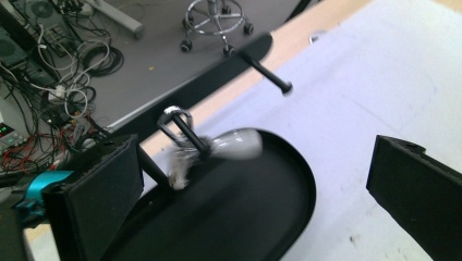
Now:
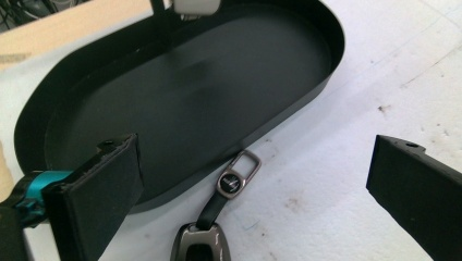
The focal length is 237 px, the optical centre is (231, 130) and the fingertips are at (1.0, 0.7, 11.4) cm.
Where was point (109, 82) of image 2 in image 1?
[131, 239]
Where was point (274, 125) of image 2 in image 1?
out of view
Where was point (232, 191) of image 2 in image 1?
out of view
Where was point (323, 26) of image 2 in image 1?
[299, 162]
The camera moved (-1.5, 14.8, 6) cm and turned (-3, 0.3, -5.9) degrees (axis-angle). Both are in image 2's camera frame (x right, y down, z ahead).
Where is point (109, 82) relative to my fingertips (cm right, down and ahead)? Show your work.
Same point in image 1: (131, 239)
Lens distortion: small
Corrected for the turn = (131, 239) rotated by (3, -0.3, 5.9) degrees = (122, 214)
Shift in y = 214 - 82 = 132 px
Pixels from centre = 214 - 130 = 84 px
Depth = (focal length * move down - pixels from centre * move ahead) / shift = (237 * 14.8 - 84 * 6) / 132 = (3507.6 - 504) / 132 = 3003.6 / 132 = 22.8 cm
Right of the camera = (x - centre x) * depth / focal length = (109 - 231) * 22.8 / 237 = -11.7 cm
Down from the camera = (y - centre y) * depth / focal length = (82 - 130) * 22.8 / 237 = -4.6 cm
Offset = (right, down, depth) - fingertips = (-11.7, -4.6, 22.8) - (1.0, 0.7, 11.4) = (-12.7, -5.3, 11.4) cm
Between the fingers? no
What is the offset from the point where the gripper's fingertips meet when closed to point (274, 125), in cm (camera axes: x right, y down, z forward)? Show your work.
Same point in image 1: out of view, so can't triangulate
Depth ≈ 20.3 cm
Right of the camera = (x - centre x) * depth / focal length = (274 - 231) * 20.3 / 237 = 3.7 cm
Down from the camera = (y - centre y) * depth / focal length = (125 - 130) * 20.3 / 237 = -0.4 cm
Offset = (right, down, depth) - fingertips = (3.7, -0.4, 20.3) - (1.0, 0.7, 11.4) = (2.7, -1.1, 8.9) cm
Between the fingers? no
